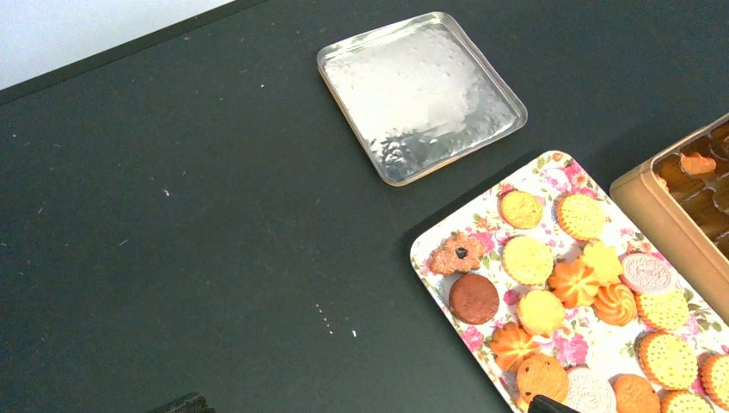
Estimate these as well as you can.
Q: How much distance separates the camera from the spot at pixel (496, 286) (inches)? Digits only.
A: 13.8
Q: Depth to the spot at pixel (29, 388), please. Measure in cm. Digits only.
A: 30.2
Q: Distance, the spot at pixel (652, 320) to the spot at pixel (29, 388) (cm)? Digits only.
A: 53.9
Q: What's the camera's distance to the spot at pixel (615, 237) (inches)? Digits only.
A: 14.7
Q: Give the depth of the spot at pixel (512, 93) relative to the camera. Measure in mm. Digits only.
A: 417
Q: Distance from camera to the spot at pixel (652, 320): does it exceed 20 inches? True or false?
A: false
